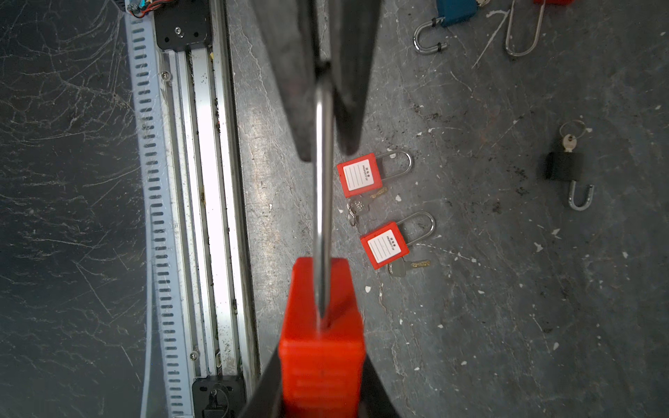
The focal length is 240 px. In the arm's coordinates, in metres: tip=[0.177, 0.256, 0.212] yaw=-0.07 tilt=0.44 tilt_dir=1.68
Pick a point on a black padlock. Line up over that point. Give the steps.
Black padlock: pixel (564, 166)
Spot straight below the gripper: (317, 343)
Error right in the image ≈ 0.256 m
Error up in the image ≈ 0.088 m
Image right, in the arm's axes = (cos(yaw), sin(yaw)) = (cos(-0.07), sin(-0.07)) = (0.998, -0.070)
Image up, in the arm's axes = (-sin(yaw), cos(yaw)) = (0.070, 0.998)
Move = error right · image right + error up · image up = 0.256 · (0.998, -0.070) + 0.088 · (0.070, 0.998) = (0.262, 0.070) m
Goal = tip + move = (0.177, 0.256) + (0.262, 0.070) = (0.439, 0.326) m
Length of the move = √(0.262² + 0.070²) = 0.271 m
Lined up to begin with (within 0.02 m)? 0.271 ≥ 0.02, so no
